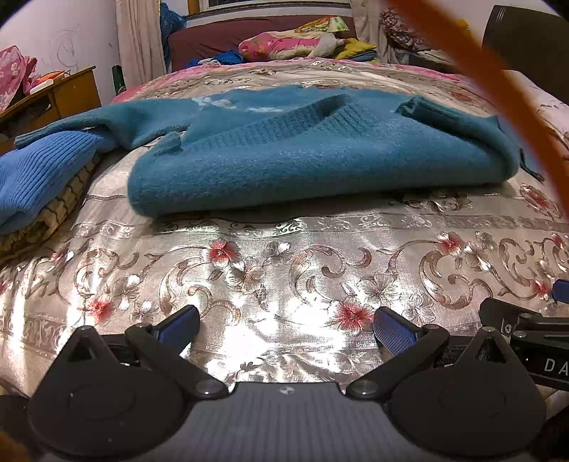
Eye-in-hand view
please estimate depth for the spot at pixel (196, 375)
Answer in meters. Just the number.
0.062
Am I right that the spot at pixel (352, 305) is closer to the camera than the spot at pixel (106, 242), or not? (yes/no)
yes
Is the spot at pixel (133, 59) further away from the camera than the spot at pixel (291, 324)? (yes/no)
yes
